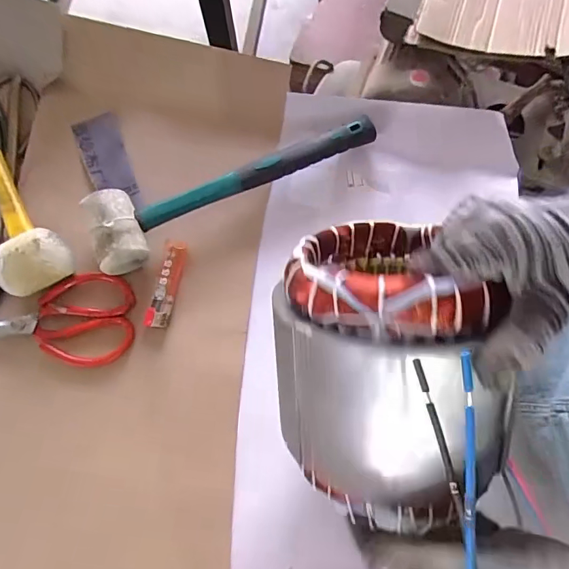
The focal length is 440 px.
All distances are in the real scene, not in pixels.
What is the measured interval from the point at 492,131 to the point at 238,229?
268 millimetres

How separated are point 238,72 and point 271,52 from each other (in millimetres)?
1138

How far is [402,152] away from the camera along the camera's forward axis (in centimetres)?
44.9

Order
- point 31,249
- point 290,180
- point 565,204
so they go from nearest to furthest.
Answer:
point 565,204 → point 31,249 → point 290,180

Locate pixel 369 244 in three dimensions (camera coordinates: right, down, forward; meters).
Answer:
(0.064, -0.030, 0.335)

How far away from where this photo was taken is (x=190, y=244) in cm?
42.7

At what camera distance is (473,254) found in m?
0.222

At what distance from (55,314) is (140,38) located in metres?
0.275

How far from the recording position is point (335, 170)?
0.443 m

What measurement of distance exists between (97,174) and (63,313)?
0.467ft

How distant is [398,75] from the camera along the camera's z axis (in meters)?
0.713

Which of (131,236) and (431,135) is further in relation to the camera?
(431,135)

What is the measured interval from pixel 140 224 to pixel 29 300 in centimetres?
11.7

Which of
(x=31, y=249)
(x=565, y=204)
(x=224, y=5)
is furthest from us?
(x=224, y=5)

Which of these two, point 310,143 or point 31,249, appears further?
point 310,143

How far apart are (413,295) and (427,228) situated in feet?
0.386

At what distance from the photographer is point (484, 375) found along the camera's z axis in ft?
0.699

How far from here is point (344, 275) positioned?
234 mm

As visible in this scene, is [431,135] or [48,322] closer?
[48,322]

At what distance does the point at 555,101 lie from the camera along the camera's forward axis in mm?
887

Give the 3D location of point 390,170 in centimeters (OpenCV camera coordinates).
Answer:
(10.6, -11.4, 44.4)

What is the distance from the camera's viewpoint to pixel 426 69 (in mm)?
723

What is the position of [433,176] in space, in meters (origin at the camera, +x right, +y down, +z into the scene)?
(0.149, -0.108, 0.445)
